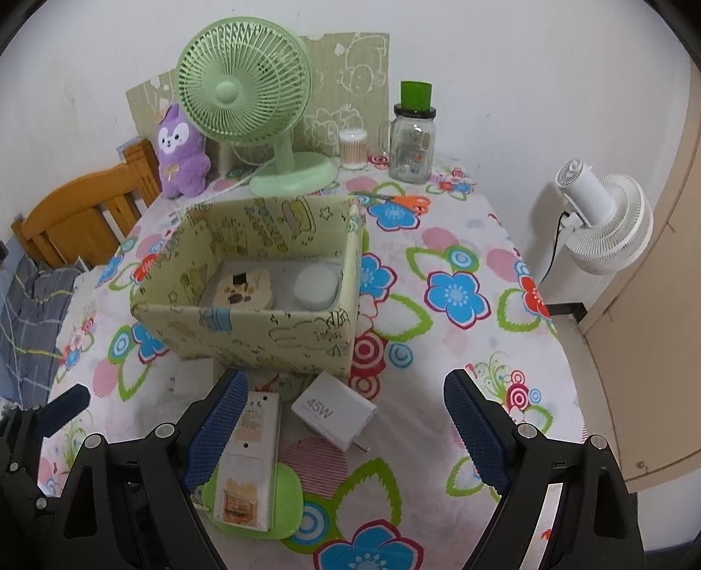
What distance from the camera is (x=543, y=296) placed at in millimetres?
1024

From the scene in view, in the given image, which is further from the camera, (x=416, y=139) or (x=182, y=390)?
(x=416, y=139)

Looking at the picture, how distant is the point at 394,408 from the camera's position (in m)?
0.230

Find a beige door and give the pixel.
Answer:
(666,303)

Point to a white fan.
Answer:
(607, 221)

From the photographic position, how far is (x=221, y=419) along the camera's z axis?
0.082m

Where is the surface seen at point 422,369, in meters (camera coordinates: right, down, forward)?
(0.069, 0.080, 0.253)

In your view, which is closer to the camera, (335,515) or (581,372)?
(335,515)

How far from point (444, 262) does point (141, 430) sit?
0.412 metres

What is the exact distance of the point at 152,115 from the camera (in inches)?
17.42

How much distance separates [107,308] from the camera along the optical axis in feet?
1.040

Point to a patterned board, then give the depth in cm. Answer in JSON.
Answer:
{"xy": [347, 84], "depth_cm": 46.0}

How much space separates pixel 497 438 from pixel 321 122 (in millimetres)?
609

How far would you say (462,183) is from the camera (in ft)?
1.597

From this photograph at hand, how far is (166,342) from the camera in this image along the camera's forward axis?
0.762 ft

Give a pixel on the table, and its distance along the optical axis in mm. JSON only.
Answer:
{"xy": [475, 349], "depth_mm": 264}

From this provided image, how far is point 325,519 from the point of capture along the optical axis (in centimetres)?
16.6

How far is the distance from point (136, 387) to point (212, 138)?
1.248 feet

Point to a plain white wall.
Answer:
(507, 66)

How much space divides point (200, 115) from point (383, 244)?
33.6cm

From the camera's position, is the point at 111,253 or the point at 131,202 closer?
the point at 131,202

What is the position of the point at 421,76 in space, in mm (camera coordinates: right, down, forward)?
(145, -425, 441)
